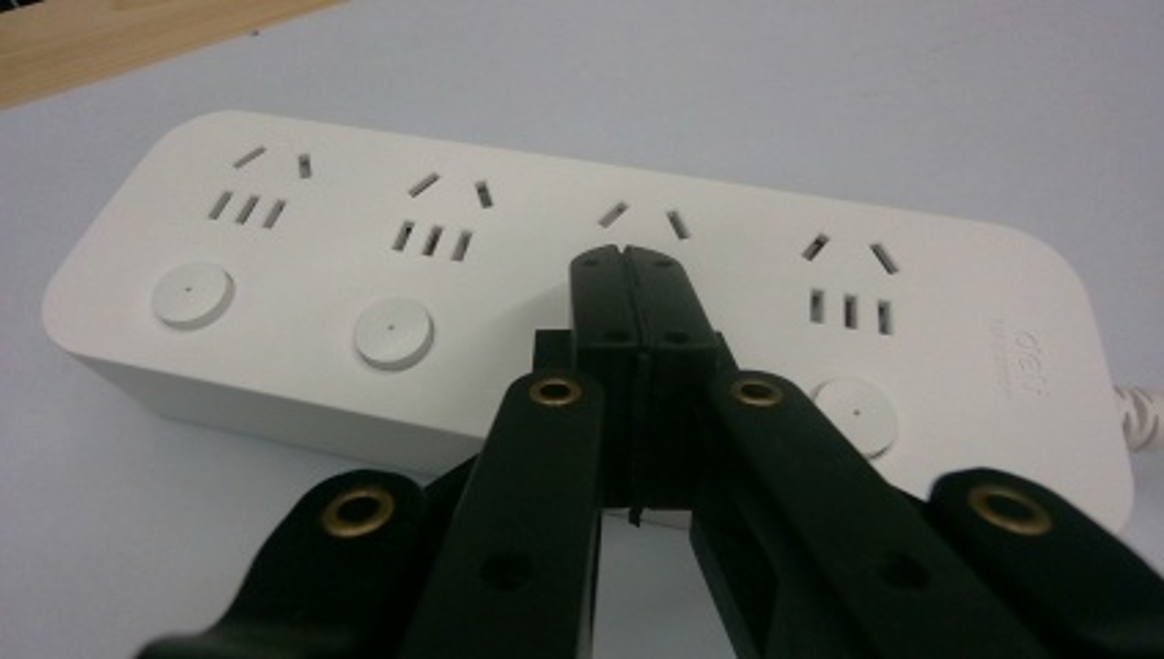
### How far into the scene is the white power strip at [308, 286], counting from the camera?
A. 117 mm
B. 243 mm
A

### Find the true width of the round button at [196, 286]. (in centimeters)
1.6 cm

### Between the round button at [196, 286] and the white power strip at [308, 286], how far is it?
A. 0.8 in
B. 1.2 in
A

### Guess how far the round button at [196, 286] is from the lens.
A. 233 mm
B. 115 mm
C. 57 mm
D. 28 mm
B

